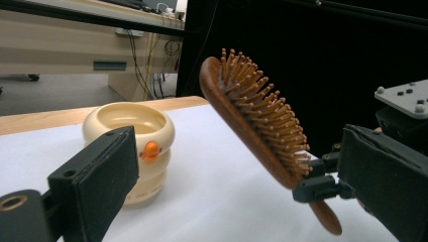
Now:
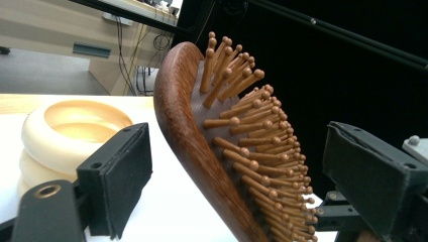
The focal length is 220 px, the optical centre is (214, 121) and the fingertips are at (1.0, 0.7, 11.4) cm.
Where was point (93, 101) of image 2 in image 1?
[130, 103]
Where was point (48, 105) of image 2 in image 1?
[98, 109]
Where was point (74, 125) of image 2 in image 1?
[118, 125]
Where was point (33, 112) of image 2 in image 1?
[88, 116]
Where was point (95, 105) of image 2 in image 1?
[132, 107]
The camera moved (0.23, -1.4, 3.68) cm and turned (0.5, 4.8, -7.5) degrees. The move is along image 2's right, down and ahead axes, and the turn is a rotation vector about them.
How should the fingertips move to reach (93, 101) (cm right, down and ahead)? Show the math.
In image 1: (130, 103)
Lens distortion: small
Corrected for the turn = (130, 103) rotated by (-0.5, -4.8, 7.5) degrees = (111, 92)
Shift in x = 111 - 93 = 18 px
Pixels from centre = 111 - 214 = -103 px
Depth = (focal length * move right - pixels from centre * move ahead) / shift = (220 * 0.23 - (-103) * 3.68) / 18 = (50.6 - (-379.04)) / 18 = 429.64 / 18 = 23.9 cm
Right of the camera: about -13.3 cm
Down from the camera: about -2.2 cm
From the fingertips = (right, down, depth) - fingertips = (-13.3, -2.2, 23.9) - (1.0, 0.7, 11.4) = (-14.3, -2.9, 12.5) cm
Between the fingers? no
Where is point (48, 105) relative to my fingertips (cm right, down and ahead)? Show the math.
In image 1: (98, 109)
Lens distortion: small
Corrected for the turn = (98, 109) rotated by (-0.5, -4.8, 7.5) degrees = (76, 93)
Shift in x = 76 - 48 = 28 px
Pixels from centre = 76 - 214 = -138 px
Depth = (focal length * move right - pixels from centre * move ahead) / shift = (220 * 0.23 - (-138) * 3.68) / 28 = (50.6 - (-507.84)) / 28 = 558.44 / 28 = 19.9 cm
Right of the camera = (x - centre x) * depth / focal length = (48 - 214) * 19.9 / 220 = -15.0 cm
Down from the camera = (y - centre y) * depth / focal length = (105 - 121) * 19.9 / 220 = -1.4 cm
From the fingertips = (right, down, depth) - fingertips = (-15.0, -1.4, 19.9) - (1.0, 0.7, 11.4) = (-16.0, -2.1, 8.5) cm
Between the fingers? no
